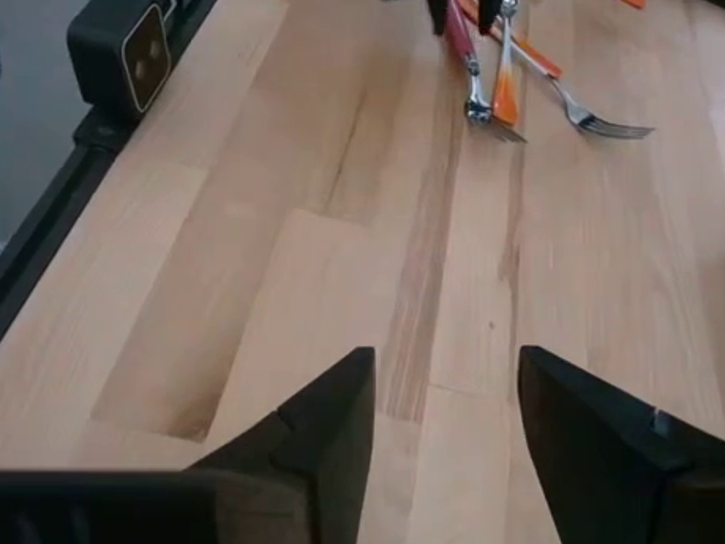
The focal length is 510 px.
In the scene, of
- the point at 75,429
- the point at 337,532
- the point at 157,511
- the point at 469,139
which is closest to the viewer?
the point at 157,511

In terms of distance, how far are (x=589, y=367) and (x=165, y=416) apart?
22.1 cm

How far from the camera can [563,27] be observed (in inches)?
17.66

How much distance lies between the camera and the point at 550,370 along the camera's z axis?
0.088 m

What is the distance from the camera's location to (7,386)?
214 millimetres

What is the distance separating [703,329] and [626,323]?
0.061 metres

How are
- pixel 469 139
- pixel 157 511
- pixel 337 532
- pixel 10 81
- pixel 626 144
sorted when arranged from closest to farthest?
pixel 157 511 → pixel 337 532 → pixel 469 139 → pixel 626 144 → pixel 10 81

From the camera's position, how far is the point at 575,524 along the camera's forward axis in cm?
7.7

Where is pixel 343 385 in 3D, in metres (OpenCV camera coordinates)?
(-0.003, 0.019, 0.085)

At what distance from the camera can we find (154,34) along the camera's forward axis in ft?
0.887

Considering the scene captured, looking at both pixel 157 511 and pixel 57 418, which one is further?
pixel 57 418

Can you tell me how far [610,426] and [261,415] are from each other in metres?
0.186

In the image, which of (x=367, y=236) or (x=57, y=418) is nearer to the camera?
(x=57, y=418)

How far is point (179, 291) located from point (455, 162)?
19.0 cm

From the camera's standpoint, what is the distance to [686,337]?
1.014ft

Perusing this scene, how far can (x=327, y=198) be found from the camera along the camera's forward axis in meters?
0.296

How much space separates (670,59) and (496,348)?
38.6 cm

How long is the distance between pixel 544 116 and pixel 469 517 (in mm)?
291

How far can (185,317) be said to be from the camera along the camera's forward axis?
0.244m

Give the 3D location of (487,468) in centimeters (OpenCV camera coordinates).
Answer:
(6.0, 9.4, 24.0)

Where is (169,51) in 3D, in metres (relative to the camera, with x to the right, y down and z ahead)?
(-0.117, -0.134, 0.319)

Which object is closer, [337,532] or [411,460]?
[337,532]

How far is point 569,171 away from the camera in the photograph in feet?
1.177
